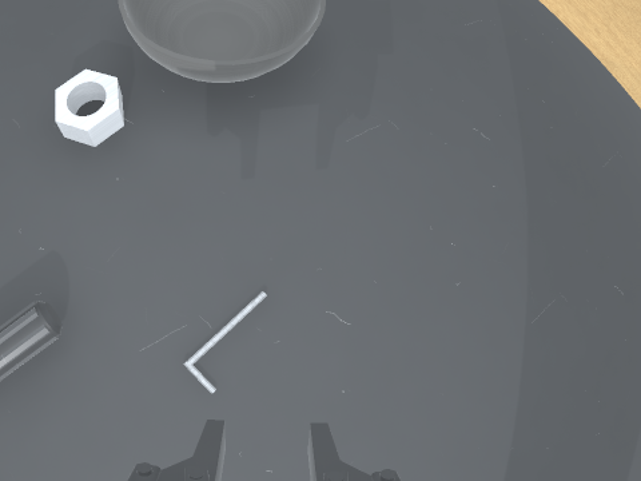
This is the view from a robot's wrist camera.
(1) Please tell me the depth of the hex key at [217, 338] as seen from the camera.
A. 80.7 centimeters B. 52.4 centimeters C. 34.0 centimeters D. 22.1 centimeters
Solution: D
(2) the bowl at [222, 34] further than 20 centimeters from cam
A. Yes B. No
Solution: A
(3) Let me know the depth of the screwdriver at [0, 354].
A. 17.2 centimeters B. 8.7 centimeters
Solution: A
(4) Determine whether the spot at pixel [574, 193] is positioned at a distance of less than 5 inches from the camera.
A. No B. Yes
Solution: A
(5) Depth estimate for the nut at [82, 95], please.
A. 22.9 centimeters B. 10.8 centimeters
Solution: A
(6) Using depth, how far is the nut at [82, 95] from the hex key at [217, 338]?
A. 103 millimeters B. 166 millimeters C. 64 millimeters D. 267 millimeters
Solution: B
